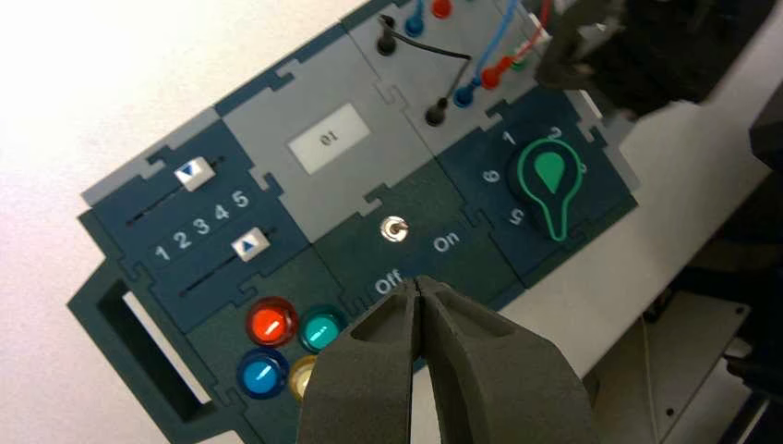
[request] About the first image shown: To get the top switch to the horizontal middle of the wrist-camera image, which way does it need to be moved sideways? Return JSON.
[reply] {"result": "right"}
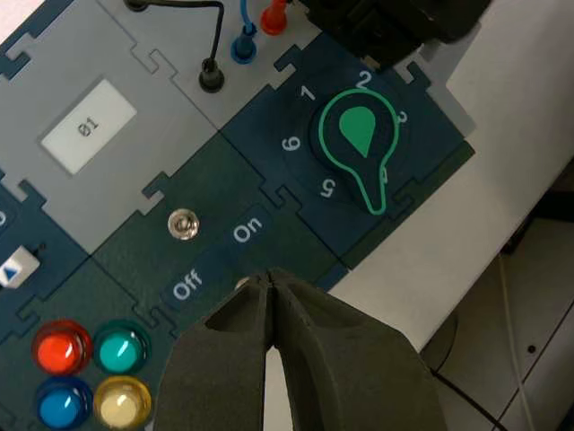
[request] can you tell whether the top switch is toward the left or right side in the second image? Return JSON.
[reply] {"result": "left"}
